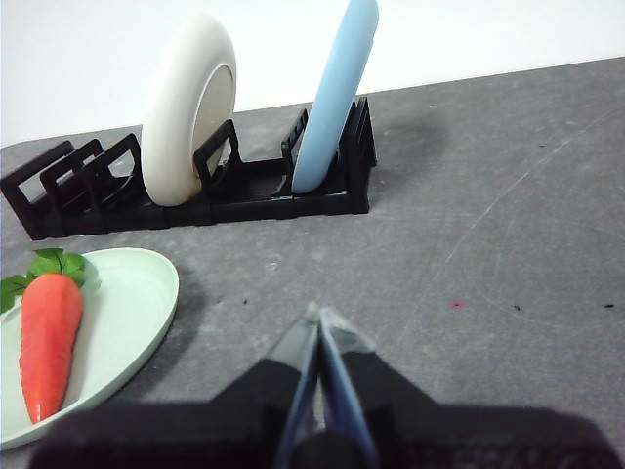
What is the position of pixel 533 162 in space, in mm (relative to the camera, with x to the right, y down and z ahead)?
(210, -69, 436)

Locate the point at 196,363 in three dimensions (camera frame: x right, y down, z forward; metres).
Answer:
(-0.084, 0.090, 0.302)

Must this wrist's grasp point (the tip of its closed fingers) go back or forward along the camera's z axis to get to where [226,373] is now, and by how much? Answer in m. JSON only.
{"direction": "forward", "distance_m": 0.155}

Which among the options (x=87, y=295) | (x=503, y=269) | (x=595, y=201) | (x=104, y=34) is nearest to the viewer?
(x=503, y=269)

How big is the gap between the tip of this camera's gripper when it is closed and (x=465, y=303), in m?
0.192

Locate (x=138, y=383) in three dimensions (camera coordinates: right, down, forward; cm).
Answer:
(-12.2, 10.1, 29.7)

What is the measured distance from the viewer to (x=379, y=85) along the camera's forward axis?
0.733 meters

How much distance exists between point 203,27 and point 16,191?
291 mm

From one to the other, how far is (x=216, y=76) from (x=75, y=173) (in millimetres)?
210

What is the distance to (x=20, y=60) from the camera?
0.824m

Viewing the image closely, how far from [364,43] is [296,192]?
152mm

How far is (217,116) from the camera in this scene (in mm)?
459

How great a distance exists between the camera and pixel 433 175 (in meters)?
0.458

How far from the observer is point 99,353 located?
32.5cm

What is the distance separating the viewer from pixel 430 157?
0.495 m

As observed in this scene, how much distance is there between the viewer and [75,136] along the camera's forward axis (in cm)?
88.3

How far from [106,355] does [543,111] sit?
52.8 centimetres

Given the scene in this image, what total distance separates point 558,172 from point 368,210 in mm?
179

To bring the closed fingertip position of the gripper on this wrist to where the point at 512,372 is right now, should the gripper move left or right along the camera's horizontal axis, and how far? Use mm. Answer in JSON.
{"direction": "right", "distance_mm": 107}

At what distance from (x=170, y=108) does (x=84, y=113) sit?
24.20 inches

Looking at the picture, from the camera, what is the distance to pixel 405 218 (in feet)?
1.310

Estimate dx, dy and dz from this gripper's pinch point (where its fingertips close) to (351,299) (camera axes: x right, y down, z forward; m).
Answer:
(0.023, 0.023, 0.190)

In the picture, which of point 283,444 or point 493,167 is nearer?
point 283,444

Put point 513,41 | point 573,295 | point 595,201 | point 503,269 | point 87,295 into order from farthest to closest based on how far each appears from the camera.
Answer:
point 513,41 → point 87,295 → point 595,201 → point 503,269 → point 573,295

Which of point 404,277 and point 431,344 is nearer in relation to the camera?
point 431,344

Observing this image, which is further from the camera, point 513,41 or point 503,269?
point 513,41

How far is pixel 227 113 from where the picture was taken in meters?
0.492
